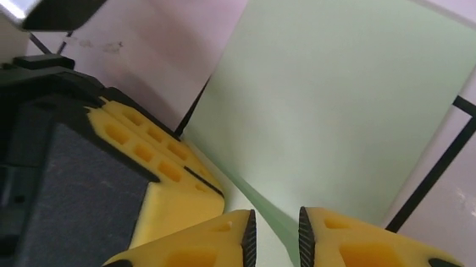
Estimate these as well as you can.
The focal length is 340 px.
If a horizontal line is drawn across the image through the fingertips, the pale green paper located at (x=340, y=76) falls above it.
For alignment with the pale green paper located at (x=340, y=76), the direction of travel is right.
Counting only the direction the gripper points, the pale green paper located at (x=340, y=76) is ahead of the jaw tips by 0.06 meters.
